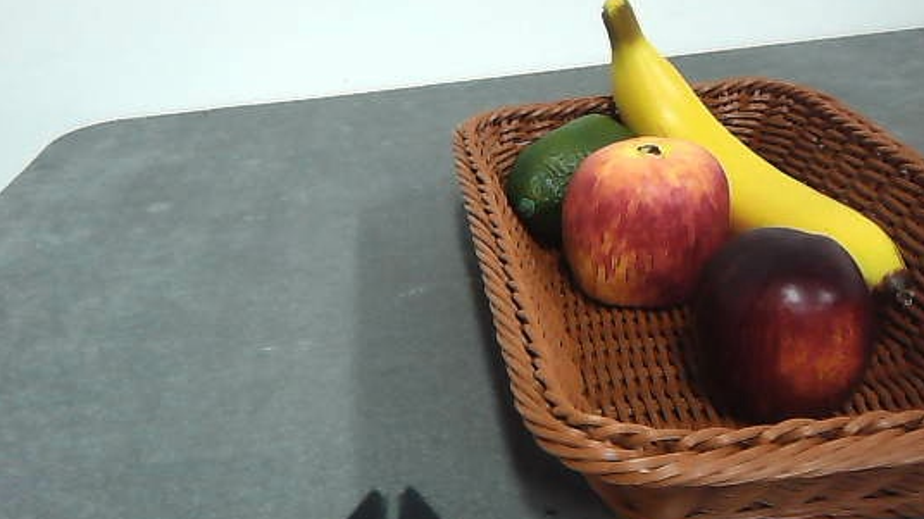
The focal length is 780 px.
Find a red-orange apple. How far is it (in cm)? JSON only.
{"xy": [647, 202], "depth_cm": 31.4}
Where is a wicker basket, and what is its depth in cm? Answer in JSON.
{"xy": [605, 376], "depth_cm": 31.5}
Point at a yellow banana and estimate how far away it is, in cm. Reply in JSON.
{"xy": [659, 104], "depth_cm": 39.2}
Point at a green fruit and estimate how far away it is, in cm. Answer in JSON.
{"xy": [543, 168], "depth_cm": 38.2}
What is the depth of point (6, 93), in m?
0.691
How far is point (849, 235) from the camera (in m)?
0.310
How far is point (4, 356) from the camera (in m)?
0.394
